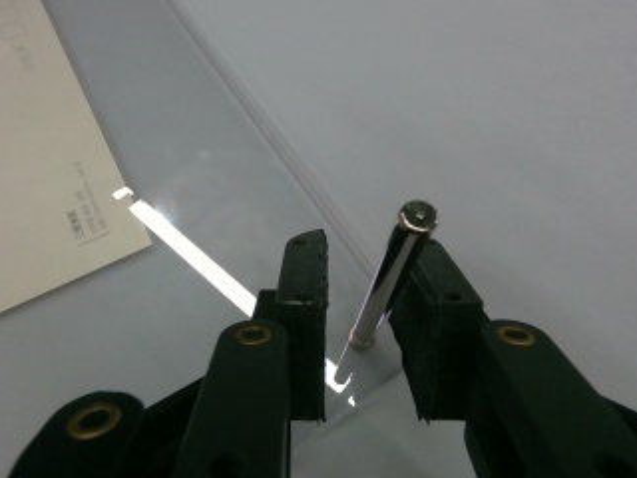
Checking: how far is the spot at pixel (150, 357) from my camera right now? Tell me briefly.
Roughly 4.7 inches from the viewpoint.
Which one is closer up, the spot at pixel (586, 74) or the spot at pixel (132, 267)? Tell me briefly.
That's the spot at pixel (132, 267).
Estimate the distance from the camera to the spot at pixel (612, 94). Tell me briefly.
Approximately 7.1 inches.
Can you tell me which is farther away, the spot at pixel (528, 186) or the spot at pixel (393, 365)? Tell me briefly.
The spot at pixel (528, 186) is further away.
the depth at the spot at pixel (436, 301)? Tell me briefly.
I'd estimate 2.9 inches.
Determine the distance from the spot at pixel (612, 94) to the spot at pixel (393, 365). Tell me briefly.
6.0 inches
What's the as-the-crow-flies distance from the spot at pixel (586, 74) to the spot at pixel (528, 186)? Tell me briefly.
Approximately 2.9 inches.
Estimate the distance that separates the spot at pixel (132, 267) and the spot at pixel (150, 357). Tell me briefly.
My estimate is 1.1 inches.
